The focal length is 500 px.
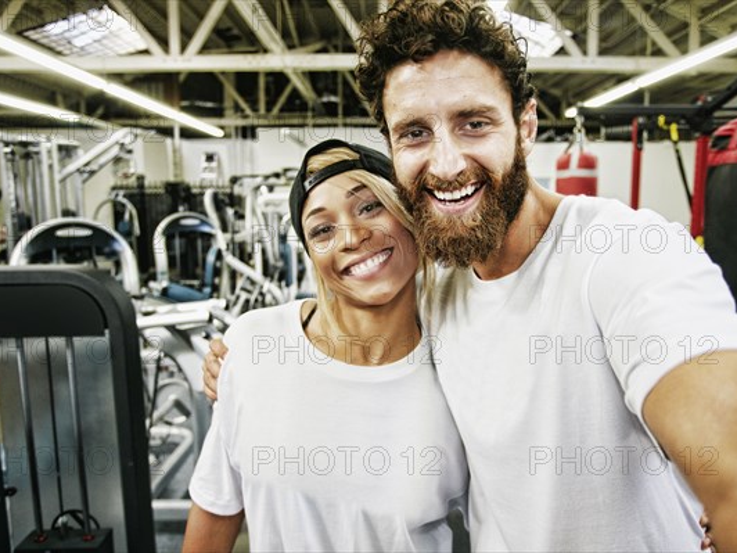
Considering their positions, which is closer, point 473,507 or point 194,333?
point 473,507

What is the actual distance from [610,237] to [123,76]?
39.4 feet

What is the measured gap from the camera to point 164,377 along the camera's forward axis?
16.5 feet

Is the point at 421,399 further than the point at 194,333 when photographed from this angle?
No

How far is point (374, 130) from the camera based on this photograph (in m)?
1.28

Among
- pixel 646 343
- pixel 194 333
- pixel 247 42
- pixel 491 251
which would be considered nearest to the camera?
pixel 646 343

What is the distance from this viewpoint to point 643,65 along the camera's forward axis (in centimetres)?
621

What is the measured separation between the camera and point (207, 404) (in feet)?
8.50

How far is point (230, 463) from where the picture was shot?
1187mm

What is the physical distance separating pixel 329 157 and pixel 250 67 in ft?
19.8

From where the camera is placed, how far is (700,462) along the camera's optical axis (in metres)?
0.62

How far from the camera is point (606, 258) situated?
33.4 inches

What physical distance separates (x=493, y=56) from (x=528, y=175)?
0.86 ft

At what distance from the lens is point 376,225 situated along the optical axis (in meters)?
1.13

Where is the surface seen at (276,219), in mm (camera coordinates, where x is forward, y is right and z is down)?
(5863, -1069, -662)

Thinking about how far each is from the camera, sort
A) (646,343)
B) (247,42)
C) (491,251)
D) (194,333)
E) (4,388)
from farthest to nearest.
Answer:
(247,42) > (194,333) > (4,388) > (491,251) > (646,343)

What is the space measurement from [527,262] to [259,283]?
398 centimetres

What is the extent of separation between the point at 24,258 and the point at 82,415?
1.83 m

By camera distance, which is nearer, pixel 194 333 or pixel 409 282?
pixel 409 282

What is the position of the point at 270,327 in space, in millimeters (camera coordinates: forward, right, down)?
(1232, -238, 125)

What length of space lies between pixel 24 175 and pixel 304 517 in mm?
4347

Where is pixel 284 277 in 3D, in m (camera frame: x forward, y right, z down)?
(6.18, -1.02, 0.02)

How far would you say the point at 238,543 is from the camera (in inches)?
102
